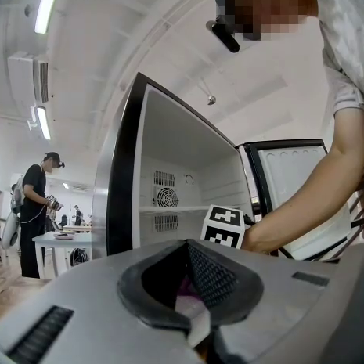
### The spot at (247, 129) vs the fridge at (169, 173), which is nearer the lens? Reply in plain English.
Looks like the fridge at (169, 173).

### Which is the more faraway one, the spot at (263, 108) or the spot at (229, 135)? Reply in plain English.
The spot at (229, 135).

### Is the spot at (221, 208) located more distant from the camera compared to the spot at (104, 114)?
Nope

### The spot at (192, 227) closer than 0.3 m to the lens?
Nope

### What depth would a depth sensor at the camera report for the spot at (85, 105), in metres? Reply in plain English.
Estimated at 2.08 m.

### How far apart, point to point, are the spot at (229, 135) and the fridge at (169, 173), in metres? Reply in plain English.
About 3.82 m.

